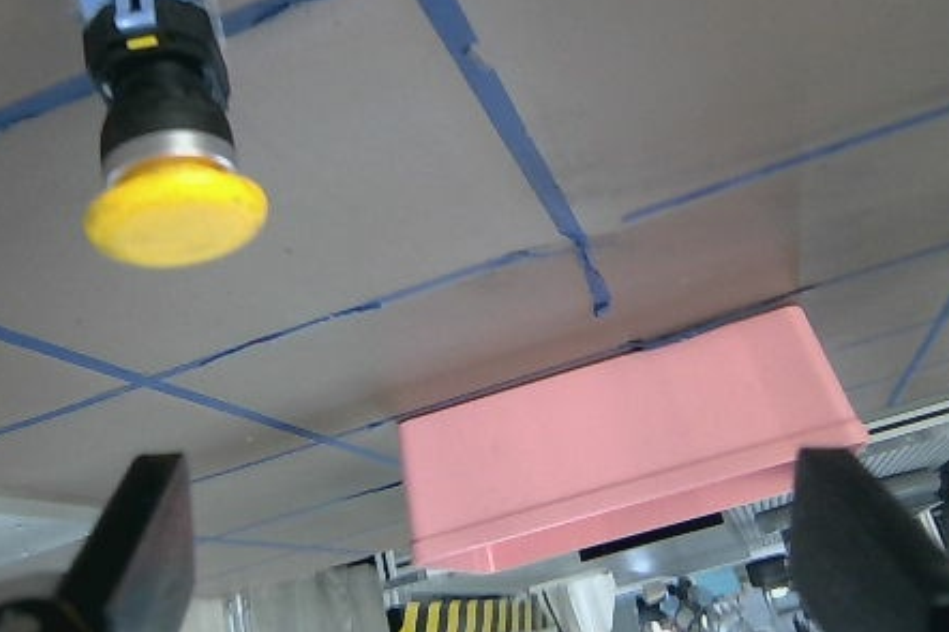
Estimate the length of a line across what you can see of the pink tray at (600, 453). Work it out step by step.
Real size ≈ 30.2 cm
Edges: (409, 510), (839, 384)
Apparent size = √((839 − 409)² + (510 − 384)²) = 448 px
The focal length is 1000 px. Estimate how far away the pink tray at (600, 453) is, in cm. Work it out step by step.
Distance from the camera = focal length × real size ÷ apparent size = 1000 × 30.2 ÷ 448 = 67.4 cm
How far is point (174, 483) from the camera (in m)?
0.137
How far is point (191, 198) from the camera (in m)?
0.204
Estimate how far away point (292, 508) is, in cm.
94.0
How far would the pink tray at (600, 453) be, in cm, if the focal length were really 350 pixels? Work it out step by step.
Distance from the camera = focal length × real size ÷ apparent size = 350 × 30.2 ÷ 448 = 23.6 cm
